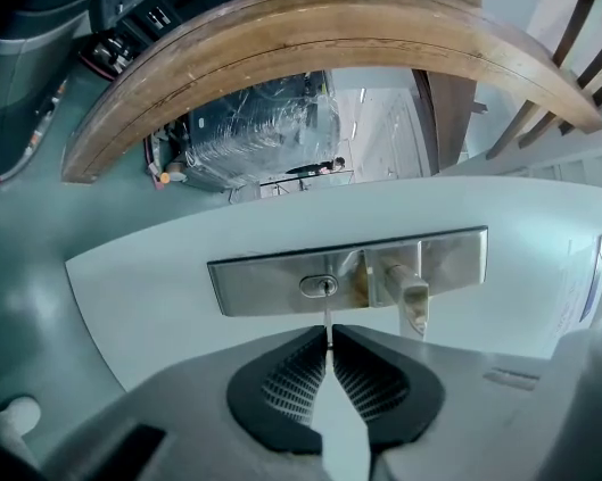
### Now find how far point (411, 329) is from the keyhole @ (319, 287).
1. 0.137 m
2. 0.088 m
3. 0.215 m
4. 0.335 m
2

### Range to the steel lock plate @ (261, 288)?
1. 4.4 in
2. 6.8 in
2

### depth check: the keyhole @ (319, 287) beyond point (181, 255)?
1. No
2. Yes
1

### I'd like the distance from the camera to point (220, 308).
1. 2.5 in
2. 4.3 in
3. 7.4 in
3

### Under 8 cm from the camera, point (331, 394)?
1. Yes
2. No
2

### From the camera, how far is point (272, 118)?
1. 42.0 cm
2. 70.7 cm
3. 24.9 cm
2

